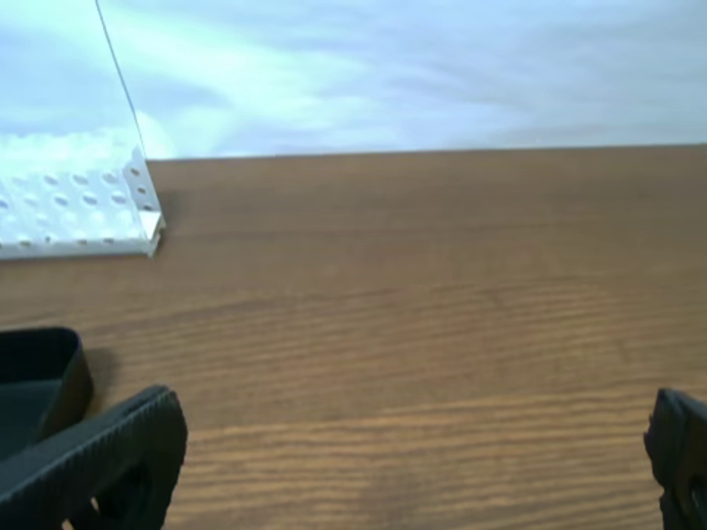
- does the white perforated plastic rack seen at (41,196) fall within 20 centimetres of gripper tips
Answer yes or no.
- No
